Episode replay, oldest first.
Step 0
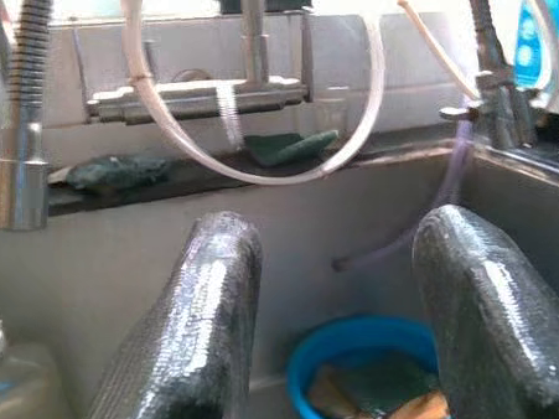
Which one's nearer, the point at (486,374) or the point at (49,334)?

The point at (486,374).

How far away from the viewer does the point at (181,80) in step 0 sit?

43.4 centimetres.

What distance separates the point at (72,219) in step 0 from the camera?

38.0 centimetres.

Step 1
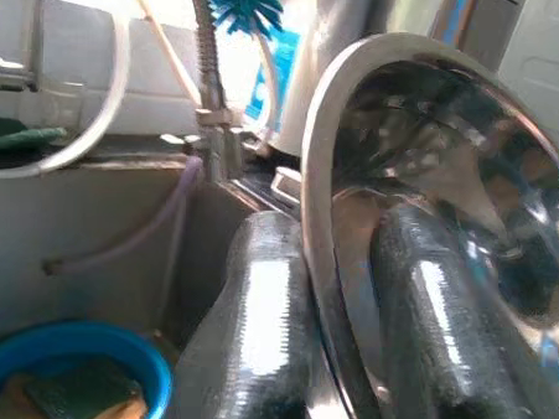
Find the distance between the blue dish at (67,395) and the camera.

44.6 centimetres.

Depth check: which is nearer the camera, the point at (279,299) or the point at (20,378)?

The point at (279,299).

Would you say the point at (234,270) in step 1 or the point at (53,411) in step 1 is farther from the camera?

The point at (53,411) in step 1.

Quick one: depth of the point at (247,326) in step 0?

7.8 centimetres.

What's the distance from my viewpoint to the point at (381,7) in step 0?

47.9 centimetres.

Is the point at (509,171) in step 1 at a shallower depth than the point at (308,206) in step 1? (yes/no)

No.

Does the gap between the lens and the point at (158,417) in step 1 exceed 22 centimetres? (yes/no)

Yes.

